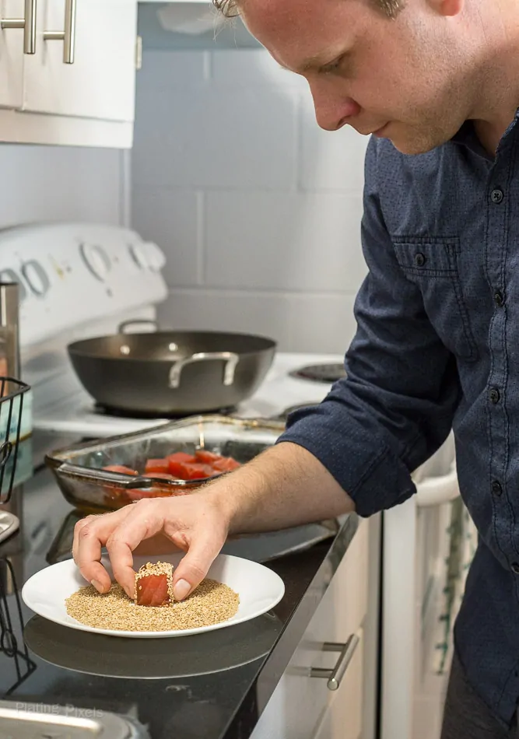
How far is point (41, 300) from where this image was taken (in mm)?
1773

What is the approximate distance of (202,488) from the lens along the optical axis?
1.14m

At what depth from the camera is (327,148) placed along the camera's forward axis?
7.89 feet

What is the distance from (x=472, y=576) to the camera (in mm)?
1274

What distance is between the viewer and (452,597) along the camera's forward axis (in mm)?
1920

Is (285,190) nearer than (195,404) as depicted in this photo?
No

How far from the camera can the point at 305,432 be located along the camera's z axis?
48.6 inches

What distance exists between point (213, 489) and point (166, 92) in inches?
61.5

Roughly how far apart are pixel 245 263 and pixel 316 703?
1432mm

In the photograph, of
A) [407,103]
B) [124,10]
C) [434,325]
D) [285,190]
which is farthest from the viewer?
[285,190]

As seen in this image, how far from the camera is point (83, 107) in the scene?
1.44 meters

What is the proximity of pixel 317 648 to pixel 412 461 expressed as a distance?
25cm

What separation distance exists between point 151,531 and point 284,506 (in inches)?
8.3

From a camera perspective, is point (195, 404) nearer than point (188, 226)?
Yes

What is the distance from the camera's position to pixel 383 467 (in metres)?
1.24

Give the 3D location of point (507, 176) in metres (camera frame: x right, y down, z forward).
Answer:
(0.24, -0.19, 1.04)

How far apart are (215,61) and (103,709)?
6.16ft

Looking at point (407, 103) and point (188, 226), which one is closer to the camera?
point (407, 103)

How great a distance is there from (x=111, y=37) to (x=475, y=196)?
694mm

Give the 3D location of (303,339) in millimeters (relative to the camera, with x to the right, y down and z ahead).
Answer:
(102, -70, 2465)

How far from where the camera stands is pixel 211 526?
3.34 feet

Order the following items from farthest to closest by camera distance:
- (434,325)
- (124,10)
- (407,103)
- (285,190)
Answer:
1. (285,190)
2. (124,10)
3. (434,325)
4. (407,103)

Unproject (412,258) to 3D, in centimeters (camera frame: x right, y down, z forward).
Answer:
(17, -12, 116)
